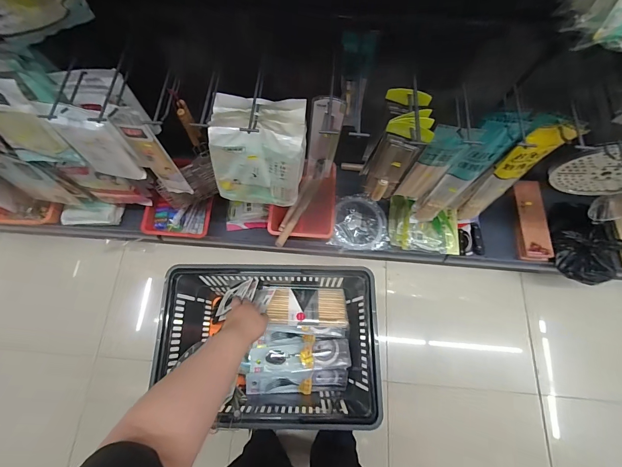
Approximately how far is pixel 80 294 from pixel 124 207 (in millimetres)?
850

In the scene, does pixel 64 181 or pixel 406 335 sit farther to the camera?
pixel 406 335

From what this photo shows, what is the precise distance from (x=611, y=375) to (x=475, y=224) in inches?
36.23

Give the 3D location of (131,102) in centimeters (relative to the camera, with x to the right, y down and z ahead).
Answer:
(-44.8, -32.6, 75.8)

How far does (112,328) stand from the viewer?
1.34 meters

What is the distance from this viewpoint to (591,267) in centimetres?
122.8

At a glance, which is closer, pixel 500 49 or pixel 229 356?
pixel 229 356

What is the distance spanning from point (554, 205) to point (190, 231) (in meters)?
1.53

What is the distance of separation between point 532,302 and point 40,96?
1841mm

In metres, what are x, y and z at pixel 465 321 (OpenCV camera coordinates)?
(0.761, 0.431, 1.624)

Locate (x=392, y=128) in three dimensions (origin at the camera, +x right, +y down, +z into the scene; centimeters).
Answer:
(16.8, -21.8, 65.6)

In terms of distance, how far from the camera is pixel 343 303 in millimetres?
811

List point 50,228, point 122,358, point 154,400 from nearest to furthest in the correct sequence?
point 154,400
point 50,228
point 122,358

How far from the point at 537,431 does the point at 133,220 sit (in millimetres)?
1776

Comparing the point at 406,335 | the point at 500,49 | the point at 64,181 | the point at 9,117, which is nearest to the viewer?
the point at 9,117

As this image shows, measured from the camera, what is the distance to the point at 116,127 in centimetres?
69.1

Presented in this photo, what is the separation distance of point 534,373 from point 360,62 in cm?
133.0

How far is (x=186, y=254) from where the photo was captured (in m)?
1.47

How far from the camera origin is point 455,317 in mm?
1658

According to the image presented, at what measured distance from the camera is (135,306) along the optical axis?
140.7cm

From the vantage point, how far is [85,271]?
1669 millimetres

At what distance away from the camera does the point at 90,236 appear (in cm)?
127.5
